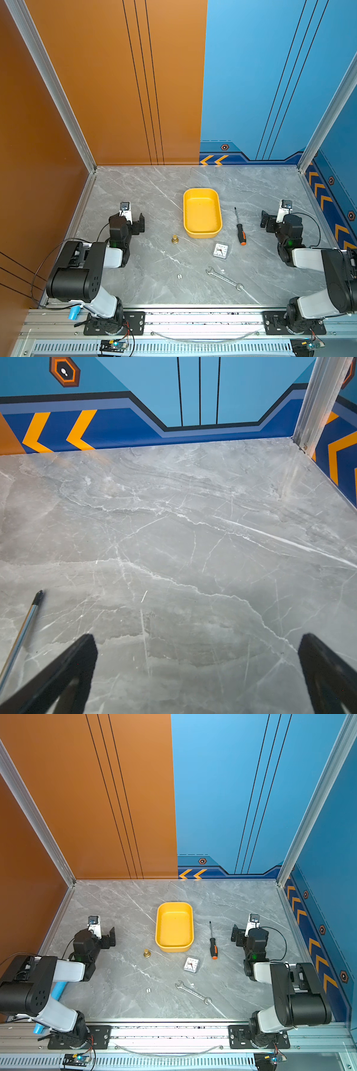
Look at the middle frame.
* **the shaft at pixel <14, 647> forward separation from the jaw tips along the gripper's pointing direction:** 5 cm.
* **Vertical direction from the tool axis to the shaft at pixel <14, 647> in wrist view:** Down.
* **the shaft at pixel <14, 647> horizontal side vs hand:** Left.
